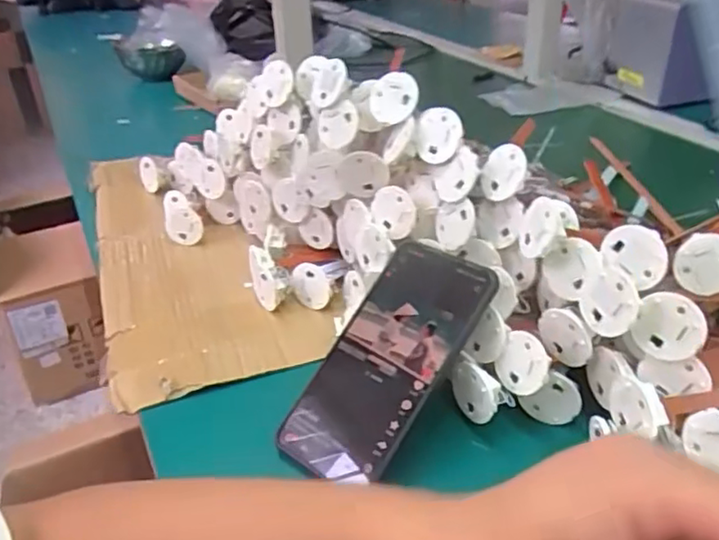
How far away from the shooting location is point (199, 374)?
44.9cm

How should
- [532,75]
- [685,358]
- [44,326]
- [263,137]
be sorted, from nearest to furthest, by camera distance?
[685,358] < [263,137] < [532,75] < [44,326]

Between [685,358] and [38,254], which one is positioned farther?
[38,254]

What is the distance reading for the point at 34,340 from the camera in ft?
4.23

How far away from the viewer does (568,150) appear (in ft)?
3.19

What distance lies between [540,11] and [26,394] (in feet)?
4.26

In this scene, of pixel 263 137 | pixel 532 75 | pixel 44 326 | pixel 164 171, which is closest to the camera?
pixel 263 137

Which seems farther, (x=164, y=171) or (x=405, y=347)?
(x=164, y=171)

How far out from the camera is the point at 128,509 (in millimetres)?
297

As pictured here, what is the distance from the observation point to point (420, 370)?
1.265 ft

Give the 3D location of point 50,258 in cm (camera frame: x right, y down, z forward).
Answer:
(-67.6, -2.6, 138.6)

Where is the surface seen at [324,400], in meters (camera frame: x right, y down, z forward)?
(-0.022, 0.083, 0.401)

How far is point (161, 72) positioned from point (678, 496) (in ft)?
3.27

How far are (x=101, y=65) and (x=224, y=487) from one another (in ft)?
3.40

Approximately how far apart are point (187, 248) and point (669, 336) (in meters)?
0.42

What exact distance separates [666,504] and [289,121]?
17.23 inches

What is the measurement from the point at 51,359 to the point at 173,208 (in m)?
0.94

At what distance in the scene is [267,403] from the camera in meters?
0.46

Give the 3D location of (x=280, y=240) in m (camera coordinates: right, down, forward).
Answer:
(-0.071, -0.026, 0.563)

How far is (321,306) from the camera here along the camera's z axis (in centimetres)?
51.1

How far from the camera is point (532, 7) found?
3.555 feet

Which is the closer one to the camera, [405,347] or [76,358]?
[405,347]

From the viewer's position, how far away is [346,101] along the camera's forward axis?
1.551ft
